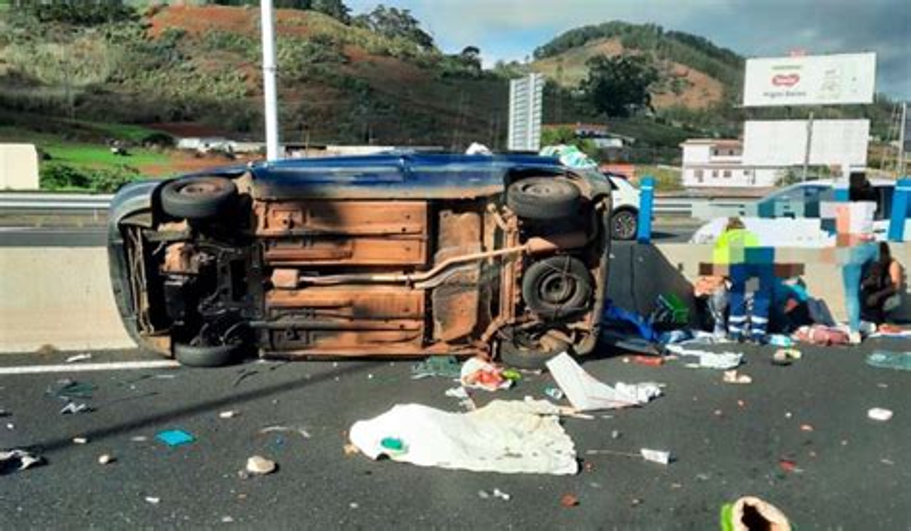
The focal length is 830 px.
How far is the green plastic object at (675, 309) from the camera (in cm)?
754.7
